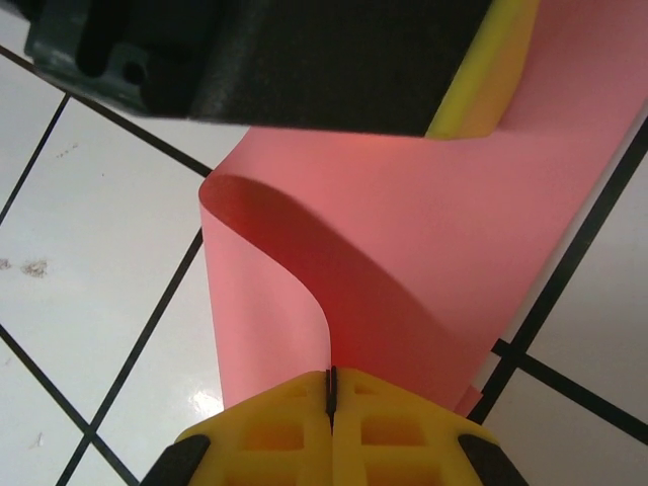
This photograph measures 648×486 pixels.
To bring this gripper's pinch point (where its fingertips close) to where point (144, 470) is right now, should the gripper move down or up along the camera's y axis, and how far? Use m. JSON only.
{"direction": "down", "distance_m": 0.039}

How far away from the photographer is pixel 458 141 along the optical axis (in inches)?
4.26

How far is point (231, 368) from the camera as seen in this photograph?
12.3 centimetres

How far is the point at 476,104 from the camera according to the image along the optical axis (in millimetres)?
71

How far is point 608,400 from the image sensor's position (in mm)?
90

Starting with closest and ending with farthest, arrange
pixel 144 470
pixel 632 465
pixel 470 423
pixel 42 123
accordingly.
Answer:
pixel 470 423 → pixel 632 465 → pixel 144 470 → pixel 42 123

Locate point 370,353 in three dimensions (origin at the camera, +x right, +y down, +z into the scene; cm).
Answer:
(1.3, 2.9, 10.9)

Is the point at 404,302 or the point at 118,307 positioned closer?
the point at 404,302

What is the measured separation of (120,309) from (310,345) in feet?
0.248

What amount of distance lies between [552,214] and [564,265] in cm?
1.3

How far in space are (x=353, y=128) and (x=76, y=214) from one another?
0.473ft

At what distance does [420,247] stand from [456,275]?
0.039 feet

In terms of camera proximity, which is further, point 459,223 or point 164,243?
point 164,243

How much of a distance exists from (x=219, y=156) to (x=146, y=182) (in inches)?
1.28

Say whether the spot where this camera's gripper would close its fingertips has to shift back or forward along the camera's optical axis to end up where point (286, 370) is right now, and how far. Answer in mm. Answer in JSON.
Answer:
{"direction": "forward", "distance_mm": 23}

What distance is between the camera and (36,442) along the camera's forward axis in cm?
14.7

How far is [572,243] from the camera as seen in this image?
0.098 m

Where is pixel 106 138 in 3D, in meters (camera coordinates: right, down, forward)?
(-0.088, -0.044, 0.161)

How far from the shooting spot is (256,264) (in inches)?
4.89

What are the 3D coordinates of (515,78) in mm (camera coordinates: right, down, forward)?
(43, -37, 88)

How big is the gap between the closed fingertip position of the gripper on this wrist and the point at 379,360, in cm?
2.0

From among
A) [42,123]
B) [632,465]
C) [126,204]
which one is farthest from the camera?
[42,123]

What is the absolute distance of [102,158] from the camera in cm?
16.0

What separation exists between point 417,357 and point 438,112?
0.065 m

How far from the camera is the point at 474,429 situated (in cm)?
6.5

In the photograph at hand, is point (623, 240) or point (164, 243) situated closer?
point (623, 240)

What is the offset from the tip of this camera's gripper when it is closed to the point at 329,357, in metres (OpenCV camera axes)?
(0.000, -0.003, 0.019)
